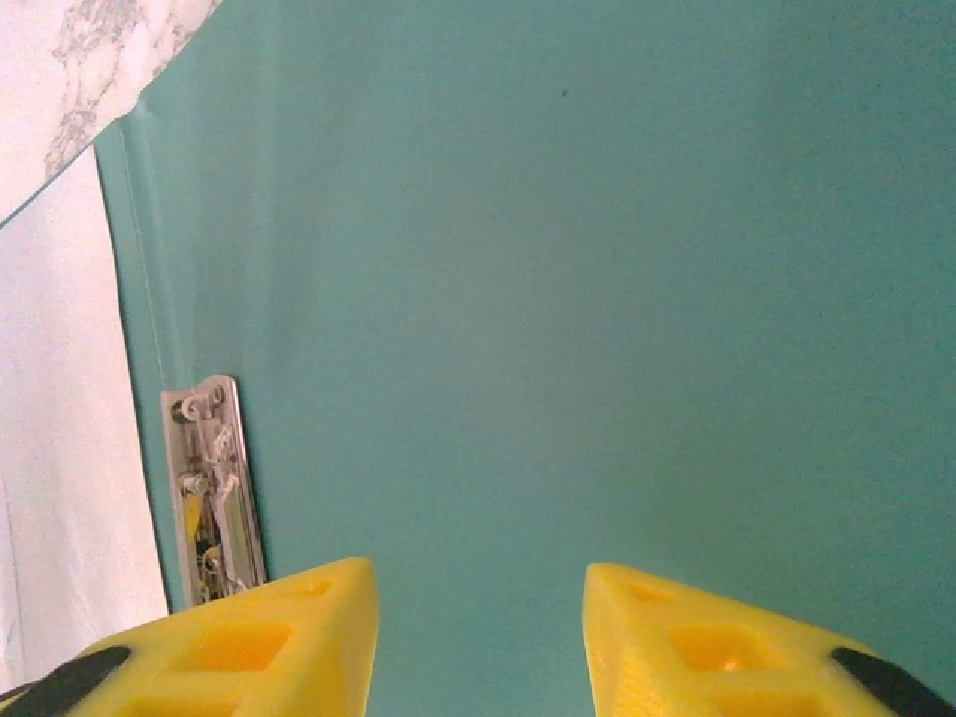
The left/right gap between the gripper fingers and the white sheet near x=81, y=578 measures 19 centimeters to the left.
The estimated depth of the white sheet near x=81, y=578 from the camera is 28 centimeters.
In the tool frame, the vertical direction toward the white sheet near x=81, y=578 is down.
